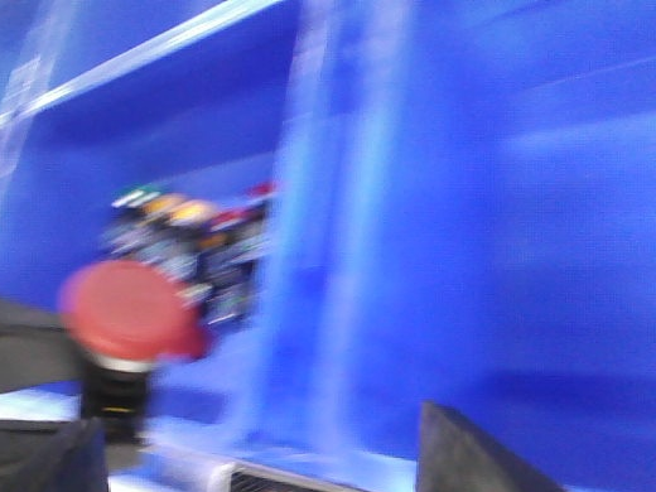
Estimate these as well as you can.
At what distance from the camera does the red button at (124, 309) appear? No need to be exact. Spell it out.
one hundred eighty-two millimetres
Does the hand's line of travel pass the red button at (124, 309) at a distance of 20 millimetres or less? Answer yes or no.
no
